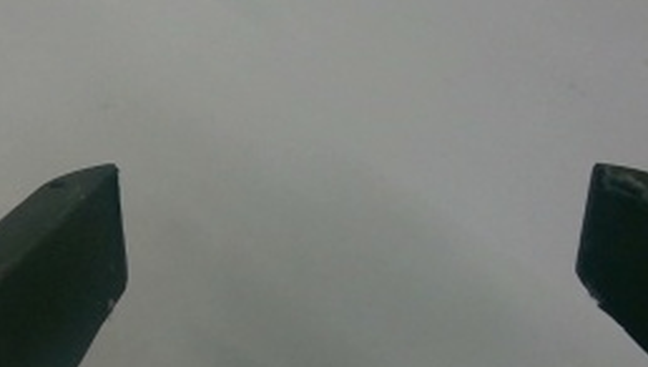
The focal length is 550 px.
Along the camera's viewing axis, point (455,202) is 20 cm out.
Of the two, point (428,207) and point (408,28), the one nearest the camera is point (428,207).
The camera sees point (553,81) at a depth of 24 cm.
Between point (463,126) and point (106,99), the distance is 13 cm.
